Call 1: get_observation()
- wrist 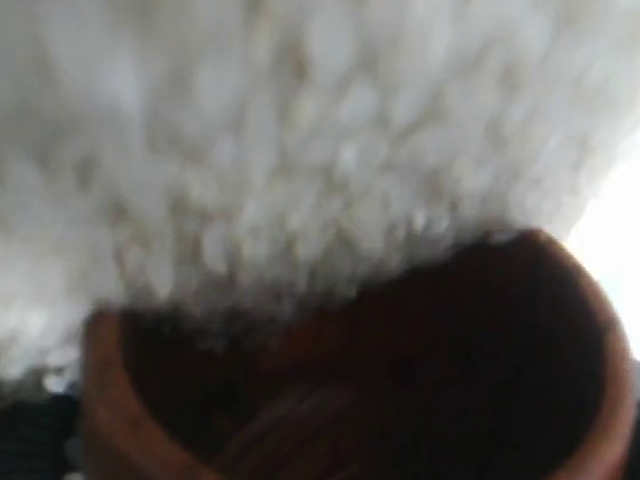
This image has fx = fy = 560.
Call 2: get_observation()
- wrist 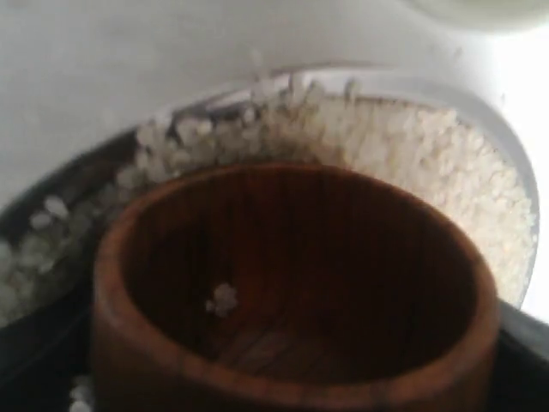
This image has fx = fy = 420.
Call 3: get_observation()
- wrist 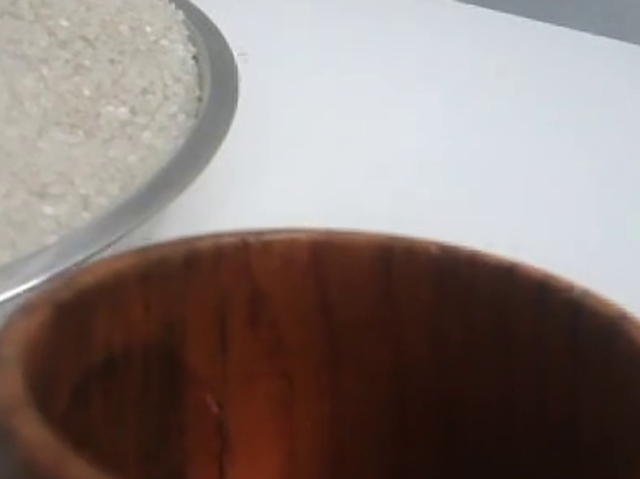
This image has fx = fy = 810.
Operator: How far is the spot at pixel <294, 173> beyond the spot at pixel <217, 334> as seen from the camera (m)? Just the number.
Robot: 0.148
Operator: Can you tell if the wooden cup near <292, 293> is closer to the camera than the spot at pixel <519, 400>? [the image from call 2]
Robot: no
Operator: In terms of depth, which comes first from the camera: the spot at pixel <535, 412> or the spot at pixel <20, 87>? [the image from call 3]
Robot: spot at pixel <535, 412>
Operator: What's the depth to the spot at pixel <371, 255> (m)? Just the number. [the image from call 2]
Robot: 0.112
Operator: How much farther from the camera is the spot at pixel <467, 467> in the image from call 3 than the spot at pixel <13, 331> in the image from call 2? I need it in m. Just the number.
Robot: 0.043
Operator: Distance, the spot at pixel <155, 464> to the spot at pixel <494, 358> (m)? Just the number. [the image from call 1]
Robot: 0.067
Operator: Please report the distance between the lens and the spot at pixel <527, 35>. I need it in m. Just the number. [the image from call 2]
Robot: 0.167
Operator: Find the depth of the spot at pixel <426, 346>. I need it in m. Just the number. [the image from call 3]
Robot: 0.119
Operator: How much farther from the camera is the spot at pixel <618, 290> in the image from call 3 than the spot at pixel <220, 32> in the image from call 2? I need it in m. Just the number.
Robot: 0.117
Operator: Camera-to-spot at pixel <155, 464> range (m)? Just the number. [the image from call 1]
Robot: 0.063
